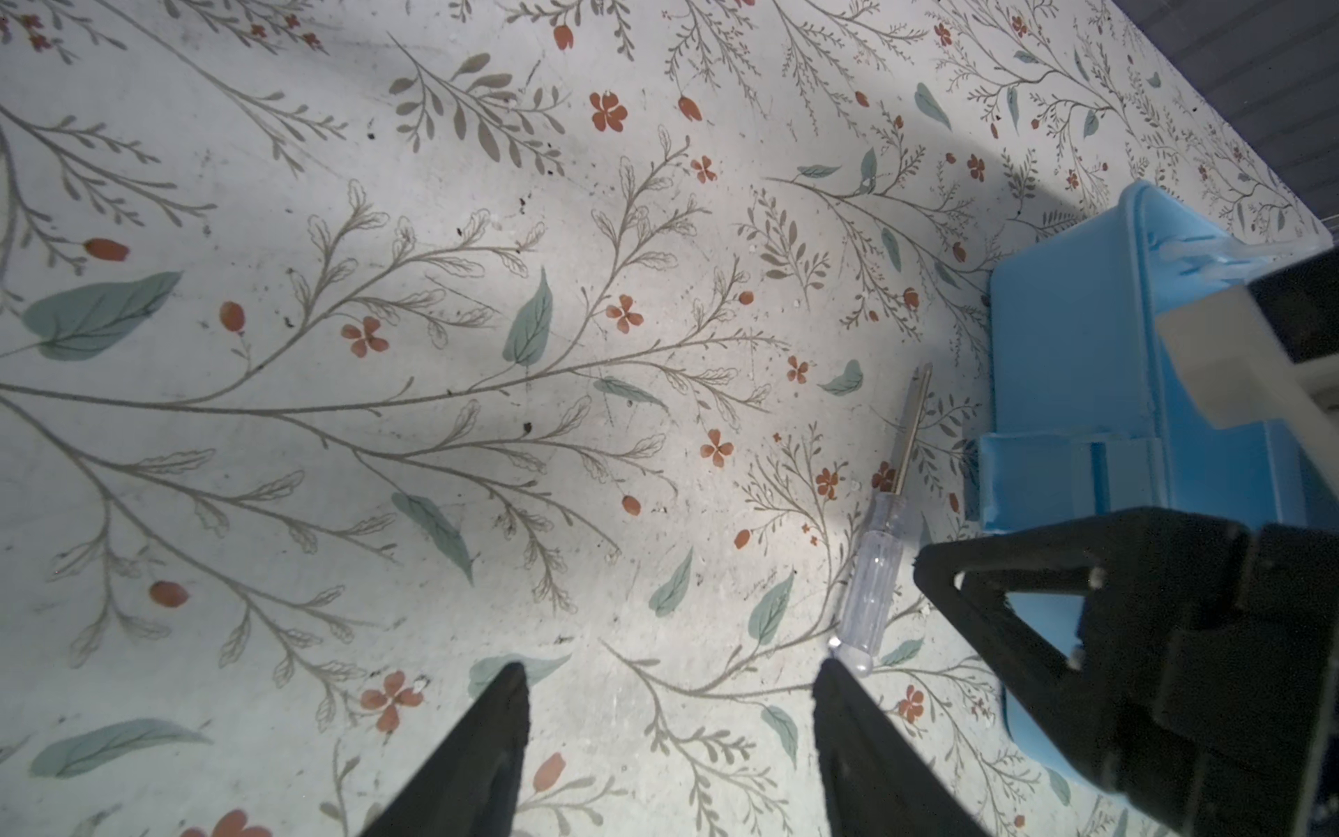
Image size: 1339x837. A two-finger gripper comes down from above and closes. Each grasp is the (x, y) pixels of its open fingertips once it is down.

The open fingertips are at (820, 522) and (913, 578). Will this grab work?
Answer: Yes

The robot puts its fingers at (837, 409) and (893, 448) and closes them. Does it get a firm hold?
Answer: No

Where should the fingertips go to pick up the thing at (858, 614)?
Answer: [[852, 495], [907, 531]]

